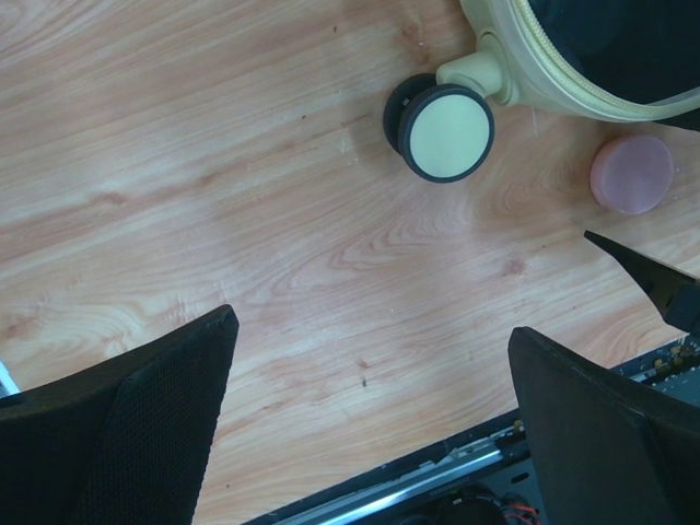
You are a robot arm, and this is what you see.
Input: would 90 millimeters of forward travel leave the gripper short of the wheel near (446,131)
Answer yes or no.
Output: Yes.
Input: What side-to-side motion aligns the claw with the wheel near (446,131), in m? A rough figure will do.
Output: 0.04 meters right.
